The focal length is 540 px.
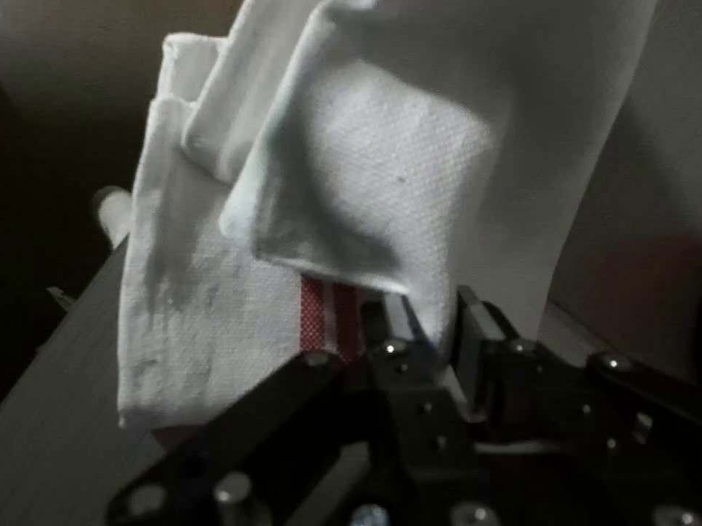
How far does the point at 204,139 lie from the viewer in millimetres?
171

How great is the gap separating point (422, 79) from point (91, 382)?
15.3 cm

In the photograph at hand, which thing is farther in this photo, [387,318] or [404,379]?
[387,318]

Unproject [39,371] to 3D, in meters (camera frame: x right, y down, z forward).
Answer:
(-0.109, 0.038, 0.183)

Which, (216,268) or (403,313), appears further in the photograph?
(216,268)

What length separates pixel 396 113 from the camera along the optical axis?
0.502 feet

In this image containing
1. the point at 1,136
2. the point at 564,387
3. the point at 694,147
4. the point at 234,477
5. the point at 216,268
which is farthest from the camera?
the point at 1,136

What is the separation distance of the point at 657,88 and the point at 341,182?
193mm

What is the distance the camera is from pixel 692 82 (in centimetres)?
27.0

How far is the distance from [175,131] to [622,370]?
0.15 meters

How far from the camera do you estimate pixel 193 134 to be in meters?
0.17

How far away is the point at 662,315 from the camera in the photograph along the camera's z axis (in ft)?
0.92

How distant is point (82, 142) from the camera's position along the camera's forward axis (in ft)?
3.17

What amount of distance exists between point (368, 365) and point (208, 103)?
0.10 metres

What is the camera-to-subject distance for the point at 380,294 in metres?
0.17

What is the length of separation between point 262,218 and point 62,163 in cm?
96.0

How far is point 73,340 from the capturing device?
0.609 feet

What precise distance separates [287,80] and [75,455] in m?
0.15

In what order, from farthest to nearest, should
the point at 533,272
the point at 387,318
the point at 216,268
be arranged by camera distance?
the point at 533,272 > the point at 216,268 > the point at 387,318

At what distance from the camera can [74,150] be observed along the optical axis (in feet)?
3.17

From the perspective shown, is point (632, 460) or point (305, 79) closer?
point (632, 460)

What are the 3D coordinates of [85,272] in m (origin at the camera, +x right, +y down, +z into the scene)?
(-0.497, 0.018, 0.984)

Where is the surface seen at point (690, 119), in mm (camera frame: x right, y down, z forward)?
(167, -71, 272)
